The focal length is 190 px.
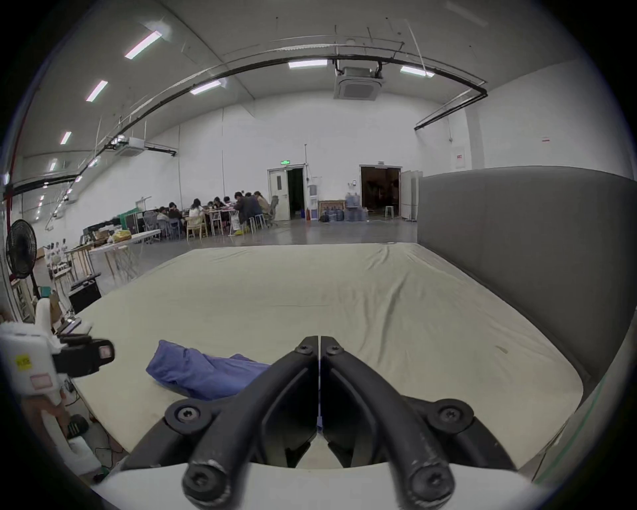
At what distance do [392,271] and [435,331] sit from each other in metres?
0.453

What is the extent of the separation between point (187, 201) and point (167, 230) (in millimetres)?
2681

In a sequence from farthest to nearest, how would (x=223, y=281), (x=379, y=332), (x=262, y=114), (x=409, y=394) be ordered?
(x=262, y=114) > (x=223, y=281) > (x=379, y=332) > (x=409, y=394)

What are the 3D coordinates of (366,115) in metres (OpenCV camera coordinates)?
(1.882, -5.460, 5.892)

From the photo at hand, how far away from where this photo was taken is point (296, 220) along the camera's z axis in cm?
735.0

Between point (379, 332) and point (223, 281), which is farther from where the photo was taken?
point (223, 281)

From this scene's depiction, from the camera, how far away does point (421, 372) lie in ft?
1.074

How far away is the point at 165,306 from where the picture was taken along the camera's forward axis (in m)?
0.599

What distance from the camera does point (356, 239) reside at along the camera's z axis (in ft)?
13.236

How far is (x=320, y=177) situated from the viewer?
22.101ft

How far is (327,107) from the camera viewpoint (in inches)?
230.16

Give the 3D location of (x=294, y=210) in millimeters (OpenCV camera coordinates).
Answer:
(-992, -1828, 7583)

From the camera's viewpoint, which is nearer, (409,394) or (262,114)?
(409,394)

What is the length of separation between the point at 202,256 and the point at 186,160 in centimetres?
834.1

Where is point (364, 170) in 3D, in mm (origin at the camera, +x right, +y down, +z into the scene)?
(1849, -3395, 6917)

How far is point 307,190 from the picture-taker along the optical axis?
681.6cm

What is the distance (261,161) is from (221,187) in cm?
201.2

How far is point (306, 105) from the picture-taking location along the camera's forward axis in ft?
19.120

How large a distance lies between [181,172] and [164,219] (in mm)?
3397

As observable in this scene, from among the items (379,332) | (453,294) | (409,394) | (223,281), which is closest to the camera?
(409,394)

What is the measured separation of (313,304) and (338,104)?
26.129 feet

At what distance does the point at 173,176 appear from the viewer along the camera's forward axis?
21.699 feet

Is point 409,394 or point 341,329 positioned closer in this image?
point 409,394
